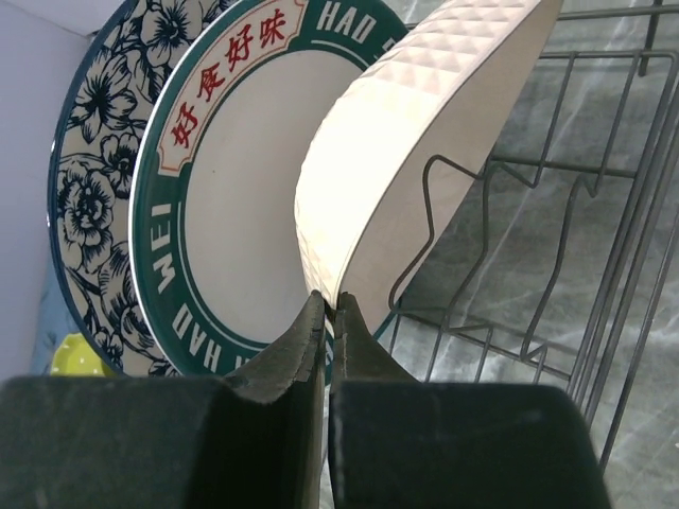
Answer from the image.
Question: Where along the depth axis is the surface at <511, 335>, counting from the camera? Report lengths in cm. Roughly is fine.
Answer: 26 cm, roughly.

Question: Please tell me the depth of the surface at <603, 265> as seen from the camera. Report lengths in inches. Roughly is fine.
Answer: I'd say 9 in.

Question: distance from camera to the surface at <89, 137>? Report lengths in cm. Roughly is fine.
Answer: Estimated at 13 cm.

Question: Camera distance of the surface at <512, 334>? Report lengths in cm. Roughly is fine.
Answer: Close to 26 cm.

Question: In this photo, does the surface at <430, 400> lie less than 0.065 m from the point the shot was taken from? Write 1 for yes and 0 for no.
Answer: 1

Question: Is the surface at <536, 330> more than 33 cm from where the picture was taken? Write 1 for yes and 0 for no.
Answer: 0

